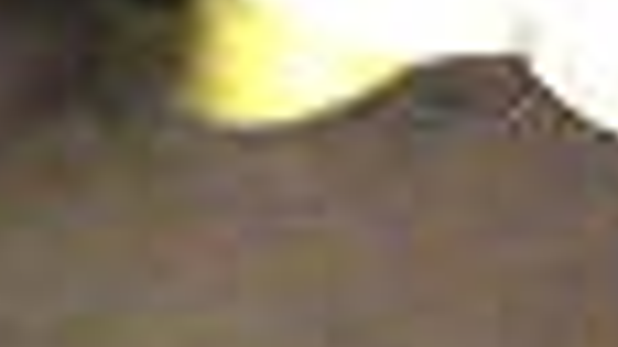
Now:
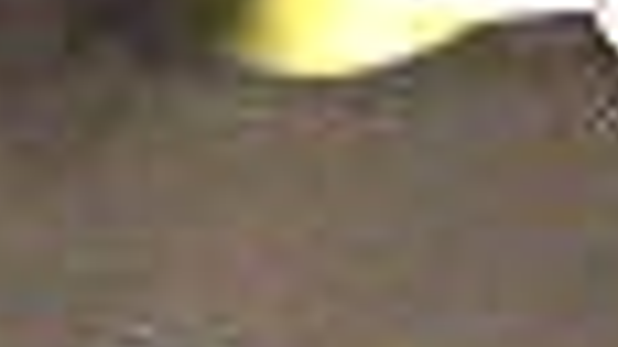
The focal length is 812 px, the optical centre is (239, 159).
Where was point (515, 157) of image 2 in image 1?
[471, 184]
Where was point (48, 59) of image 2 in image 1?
[10, 118]
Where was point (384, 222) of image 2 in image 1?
[347, 256]
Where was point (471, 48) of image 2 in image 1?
[411, 90]
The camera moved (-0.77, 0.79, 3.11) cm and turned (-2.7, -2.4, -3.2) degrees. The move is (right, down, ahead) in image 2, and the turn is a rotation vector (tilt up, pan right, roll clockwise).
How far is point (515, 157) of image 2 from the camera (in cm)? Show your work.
Same point in image 1: (471, 184)
Lens distortion: too large to triangulate
Depth ≈ 150.5 cm
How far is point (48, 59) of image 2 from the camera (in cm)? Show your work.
Same point in image 1: (10, 118)
Lens distortion: small
With the camera's turn undone = (10, 118) rotated by (2.7, 2.4, 3.2) degrees = (49, 68)
Disparity in y = 68 - 59 = 9 px, too small to triangulate
Depth ≈ 101.9 cm
